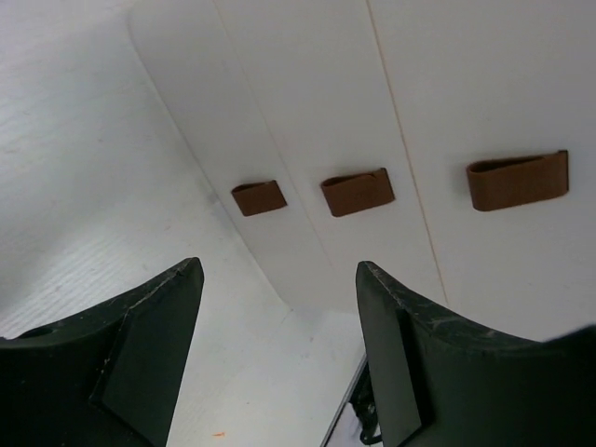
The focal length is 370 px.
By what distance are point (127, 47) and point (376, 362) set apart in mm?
227

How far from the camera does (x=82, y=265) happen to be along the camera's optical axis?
202 mm

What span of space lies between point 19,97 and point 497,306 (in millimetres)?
281

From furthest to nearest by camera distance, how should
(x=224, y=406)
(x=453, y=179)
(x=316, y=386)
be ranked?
(x=316, y=386), (x=224, y=406), (x=453, y=179)

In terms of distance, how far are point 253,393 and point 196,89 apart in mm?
243

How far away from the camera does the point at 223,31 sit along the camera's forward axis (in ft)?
0.619

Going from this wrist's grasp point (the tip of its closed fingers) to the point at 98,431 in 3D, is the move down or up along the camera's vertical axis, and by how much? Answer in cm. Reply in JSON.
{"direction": "down", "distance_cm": 2.6}

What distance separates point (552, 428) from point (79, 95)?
0.238 meters

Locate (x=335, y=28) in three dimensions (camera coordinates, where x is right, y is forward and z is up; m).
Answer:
(0.020, 0.160, 0.087)

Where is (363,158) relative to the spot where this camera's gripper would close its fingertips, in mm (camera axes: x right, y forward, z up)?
(44, 46, 53)

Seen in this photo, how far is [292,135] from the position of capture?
0.209 metres

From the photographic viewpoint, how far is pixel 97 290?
0.685ft

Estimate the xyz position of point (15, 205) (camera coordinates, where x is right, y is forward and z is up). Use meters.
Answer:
(-0.136, 0.178, 0.011)

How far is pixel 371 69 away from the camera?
16.3cm

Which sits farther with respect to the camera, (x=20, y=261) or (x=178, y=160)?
(x=178, y=160)

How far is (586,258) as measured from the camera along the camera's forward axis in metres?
0.167

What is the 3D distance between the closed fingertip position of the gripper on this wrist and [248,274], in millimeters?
161

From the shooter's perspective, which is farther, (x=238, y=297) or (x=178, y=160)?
(x=238, y=297)

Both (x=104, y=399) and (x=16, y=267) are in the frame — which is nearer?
(x=104, y=399)

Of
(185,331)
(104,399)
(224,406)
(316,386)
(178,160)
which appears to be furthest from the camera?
(316,386)

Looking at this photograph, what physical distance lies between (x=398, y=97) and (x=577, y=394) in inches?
5.86

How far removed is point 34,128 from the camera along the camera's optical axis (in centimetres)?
18.5

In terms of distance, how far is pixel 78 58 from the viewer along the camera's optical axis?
201 mm

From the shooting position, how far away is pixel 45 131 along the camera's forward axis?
0.188m

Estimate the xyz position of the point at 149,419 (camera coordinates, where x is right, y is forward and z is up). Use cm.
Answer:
(-3.8, 9.8, -5.2)

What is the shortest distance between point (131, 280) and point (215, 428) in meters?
0.136

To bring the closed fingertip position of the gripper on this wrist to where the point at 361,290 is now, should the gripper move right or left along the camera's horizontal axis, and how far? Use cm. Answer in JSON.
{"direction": "right", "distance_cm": 3.2}
